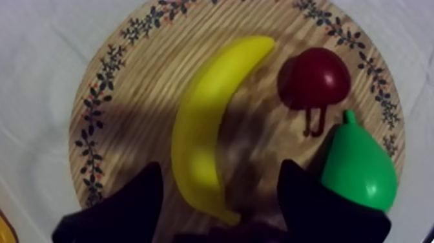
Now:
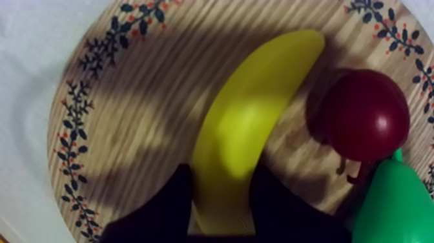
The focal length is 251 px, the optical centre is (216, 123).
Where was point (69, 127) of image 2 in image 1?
[100, 80]
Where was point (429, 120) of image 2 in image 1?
[376, 98]
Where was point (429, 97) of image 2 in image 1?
[373, 80]
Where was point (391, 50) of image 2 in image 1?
[338, 44]
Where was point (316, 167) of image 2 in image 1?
[287, 127]
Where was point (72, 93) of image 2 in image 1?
[109, 55]
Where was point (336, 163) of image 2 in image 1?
[303, 126]
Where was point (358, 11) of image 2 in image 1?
[313, 18]
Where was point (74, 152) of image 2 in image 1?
[99, 101]
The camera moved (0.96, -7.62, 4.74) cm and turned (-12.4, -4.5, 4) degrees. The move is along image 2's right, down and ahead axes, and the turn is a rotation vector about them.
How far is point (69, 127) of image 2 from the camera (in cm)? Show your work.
Same point in image 1: (100, 80)
Lens distortion: too large to triangulate
Depth by eye ≈ 14.8 cm
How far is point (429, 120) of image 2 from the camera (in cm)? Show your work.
Same point in image 1: (376, 98)
Lens distortion: too large to triangulate
Depth by eye ≈ 13.6 cm
